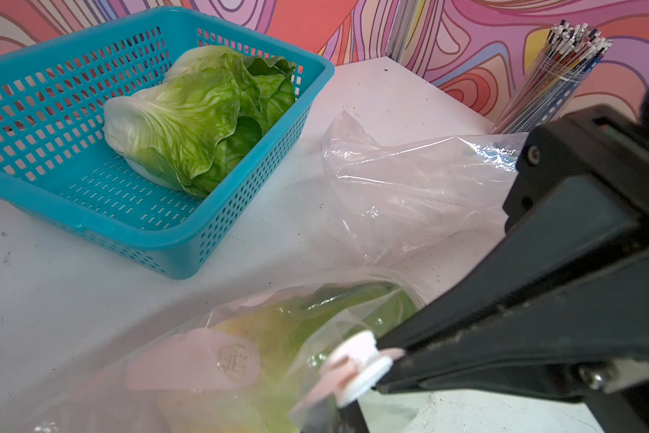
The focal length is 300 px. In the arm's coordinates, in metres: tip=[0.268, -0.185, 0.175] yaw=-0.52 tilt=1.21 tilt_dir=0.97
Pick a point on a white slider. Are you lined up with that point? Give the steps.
White slider: pixel (358, 367)
Going straight down, the gripper lands at: (332, 409)
Offset right in the picture ≈ 0.003 m
Offset up in the picture ≈ 0.005 m
Picture right, in the arm's axes = (cos(yaw), sin(yaw)) = (cos(-0.52), sin(-0.52)) = (0.868, -0.497)
Picture up, in the arm's axes = (-sin(yaw), cos(yaw)) = (0.497, 0.868)
Move = offset right * picture right + offset up * picture up = 0.003 * (0.868, -0.497) + 0.005 * (0.497, 0.868) = (0.005, 0.003) m
Target = tip + move = (0.268, -0.185) + (0.005, 0.003) = (0.273, -0.182) m
Distance to move = sqrt(0.005^2 + 0.003^2) = 0.006 m
Lined up (within 0.02 m)? 0.006 < 0.02, so yes
